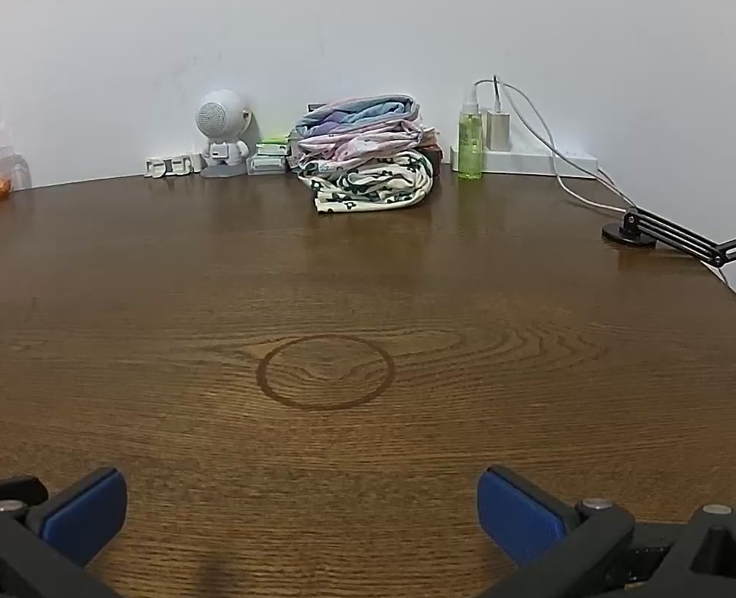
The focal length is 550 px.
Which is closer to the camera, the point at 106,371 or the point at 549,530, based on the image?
the point at 549,530

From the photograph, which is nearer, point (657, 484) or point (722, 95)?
point (657, 484)

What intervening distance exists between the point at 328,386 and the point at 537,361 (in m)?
0.127

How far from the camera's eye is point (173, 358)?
12.94 inches

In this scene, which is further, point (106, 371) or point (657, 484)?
point (106, 371)

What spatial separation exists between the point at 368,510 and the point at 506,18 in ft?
2.503

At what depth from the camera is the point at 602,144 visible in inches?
31.67

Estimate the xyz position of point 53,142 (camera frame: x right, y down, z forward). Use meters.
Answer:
(-0.563, -0.298, 0.859)

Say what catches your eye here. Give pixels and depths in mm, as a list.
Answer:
- black jointed phone holder (718, 256): 475 mm
- green bottle (469, 141): 737 mm

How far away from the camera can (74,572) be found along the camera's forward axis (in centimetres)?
6.0

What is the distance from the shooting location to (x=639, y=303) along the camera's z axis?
15.56 inches

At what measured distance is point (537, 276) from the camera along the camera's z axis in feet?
1.442

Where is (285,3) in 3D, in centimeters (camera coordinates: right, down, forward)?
(-11.4, -45.6, 75.3)

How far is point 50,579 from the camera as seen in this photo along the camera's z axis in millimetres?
56

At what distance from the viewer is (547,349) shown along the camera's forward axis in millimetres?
336

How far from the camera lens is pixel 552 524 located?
0.098 m

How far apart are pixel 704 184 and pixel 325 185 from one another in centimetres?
66.4

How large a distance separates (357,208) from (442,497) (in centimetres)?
41.8
